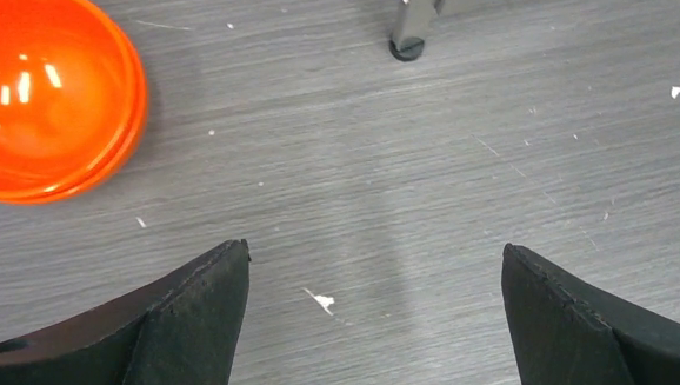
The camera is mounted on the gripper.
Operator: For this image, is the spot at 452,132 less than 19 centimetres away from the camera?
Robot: No
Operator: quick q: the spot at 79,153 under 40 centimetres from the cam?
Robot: Yes
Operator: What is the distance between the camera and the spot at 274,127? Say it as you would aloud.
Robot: Thirty-three centimetres
